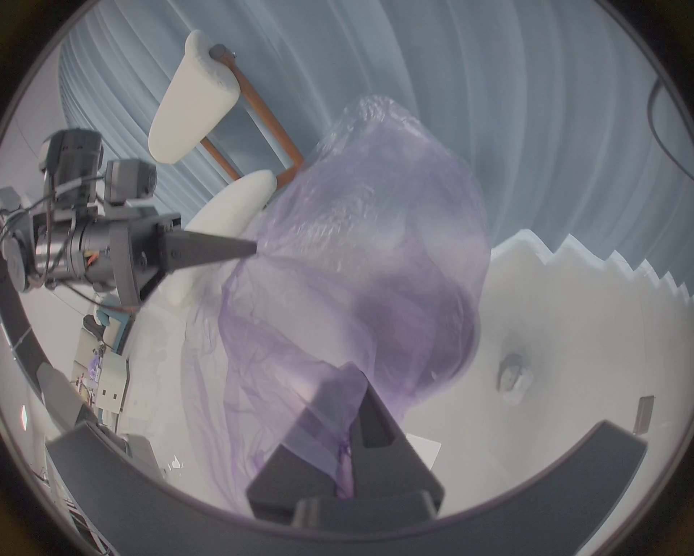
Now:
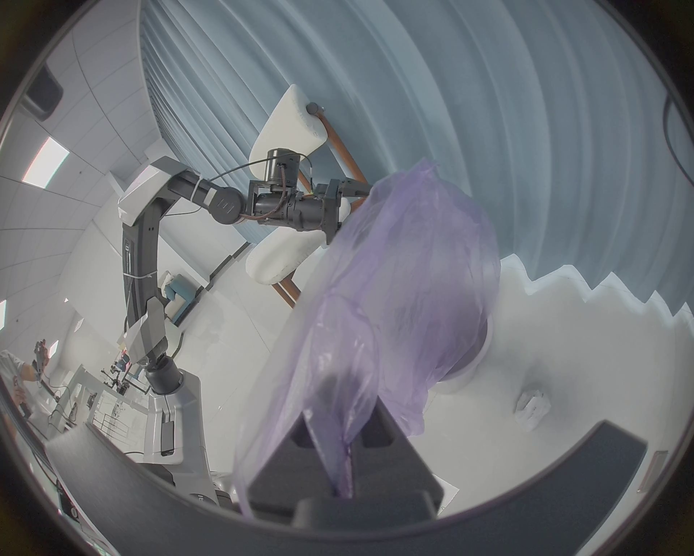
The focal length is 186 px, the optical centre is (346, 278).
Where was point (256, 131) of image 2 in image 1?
[161, 106]
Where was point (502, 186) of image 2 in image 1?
[460, 146]
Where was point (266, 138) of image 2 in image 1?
[167, 109]
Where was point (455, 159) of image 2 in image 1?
[409, 111]
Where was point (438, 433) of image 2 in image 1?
[423, 423]
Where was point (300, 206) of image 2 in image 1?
moved
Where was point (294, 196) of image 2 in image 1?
moved
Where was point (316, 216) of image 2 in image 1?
moved
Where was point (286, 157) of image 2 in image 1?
moved
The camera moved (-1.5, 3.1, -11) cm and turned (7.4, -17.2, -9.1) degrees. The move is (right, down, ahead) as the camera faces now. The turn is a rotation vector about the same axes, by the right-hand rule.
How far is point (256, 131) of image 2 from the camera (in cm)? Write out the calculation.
In image 1: (161, 106)
Lens distortion: too large to triangulate
Depth by eye ~ 69.6 cm
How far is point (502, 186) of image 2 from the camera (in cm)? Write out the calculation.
In image 1: (460, 146)
Lens distortion: too large to triangulate
Depth by eye ~ 38.9 cm
